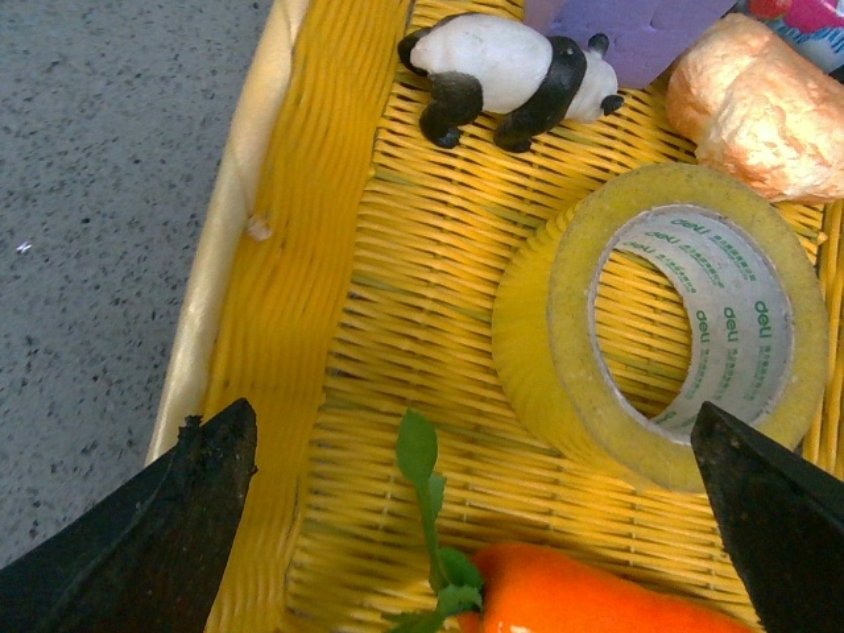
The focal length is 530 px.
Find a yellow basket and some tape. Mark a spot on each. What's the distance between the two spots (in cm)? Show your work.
Yellow basket: pixel (359, 244), depth ≈ 20.3 cm
Tape: pixel (740, 271), depth ≈ 19.7 cm
Gap in the image plane ≈ 14.4 cm
Depth gap = 20.3 - 19.7 = 0.6 cm
Straight-line distance = sqrt(gap in the image plane^2 + depth gap^2) = sqrt(14.4^2 + 0.6^2) = 14.4 cm
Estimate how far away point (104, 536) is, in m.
0.065
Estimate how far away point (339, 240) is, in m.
0.188
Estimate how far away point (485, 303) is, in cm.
21.3
